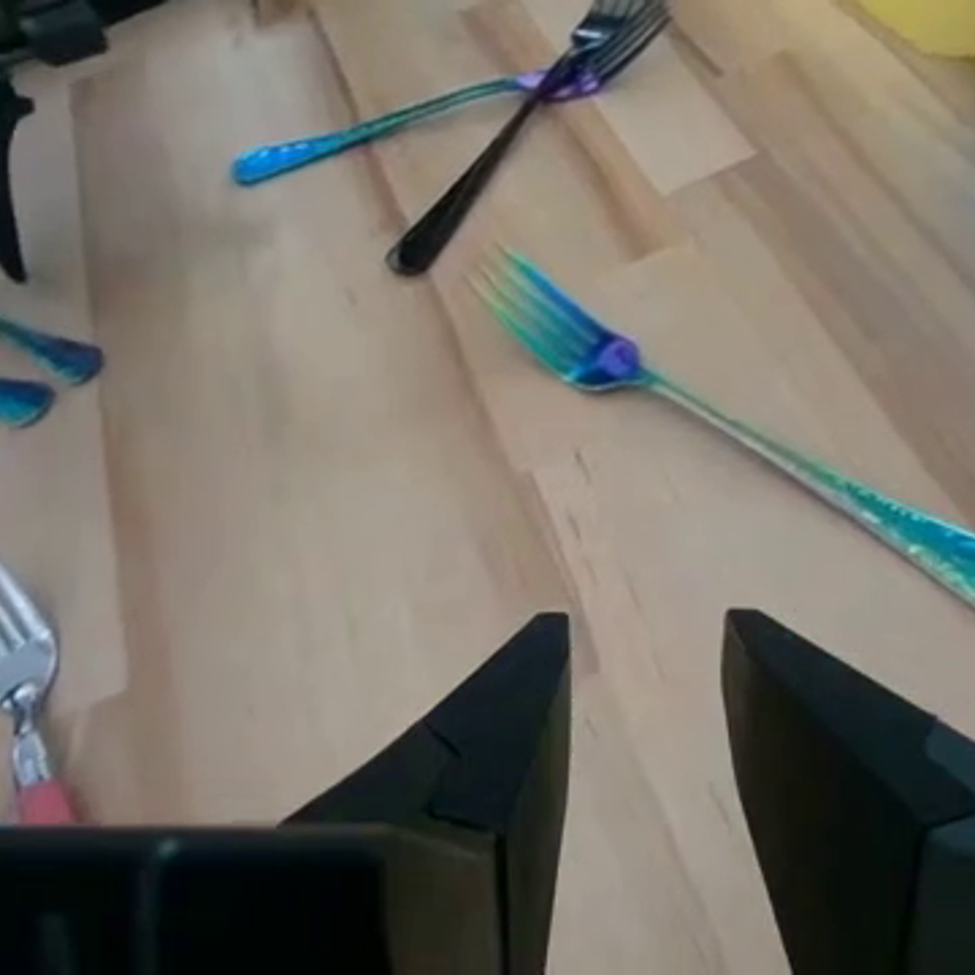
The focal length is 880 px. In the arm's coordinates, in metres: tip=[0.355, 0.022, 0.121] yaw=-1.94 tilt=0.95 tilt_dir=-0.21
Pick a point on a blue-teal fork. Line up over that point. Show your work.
Blue-teal fork: at (770, 450)
Where the gripper would land: (730, 848)
Offset right in the picture ~ 0.023 m
Offset up in the picture ~ 0.113 m
Picture right, in the arm's axes = (cos(yaw), sin(yaw)) = (cos(-1.94), sin(-1.94)) = (-0.361, -0.933)
Picture up, in the arm's axes = (-sin(yaw), cos(yaw)) = (0.933, -0.361)
Move = offset right * picture right + offset up * picture up = 0.023 * (-0.361, -0.933) + 0.113 * (0.933, -0.361) = (0.097, -0.062) m
Target = tip + move = (0.355, 0.022) + (0.097, -0.062) = (0.452, -0.040) m
Length of the move = sqrt(0.097**2 + (-0.062)**2) = 0.115 m
Already lined up (within 0.02 m)? 0.115 >= 0.02, so no
